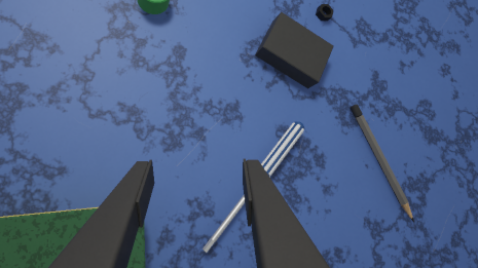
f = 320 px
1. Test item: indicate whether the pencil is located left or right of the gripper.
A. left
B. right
B.
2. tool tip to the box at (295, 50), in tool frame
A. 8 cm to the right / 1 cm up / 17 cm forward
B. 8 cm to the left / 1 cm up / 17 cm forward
A.
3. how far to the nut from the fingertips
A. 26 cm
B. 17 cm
A.
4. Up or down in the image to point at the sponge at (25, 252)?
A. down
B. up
A.
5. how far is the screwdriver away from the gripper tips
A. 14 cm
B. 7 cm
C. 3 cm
A.
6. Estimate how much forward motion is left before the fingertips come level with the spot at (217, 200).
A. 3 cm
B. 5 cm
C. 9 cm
C.
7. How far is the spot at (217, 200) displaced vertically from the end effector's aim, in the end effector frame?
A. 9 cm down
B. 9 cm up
A.
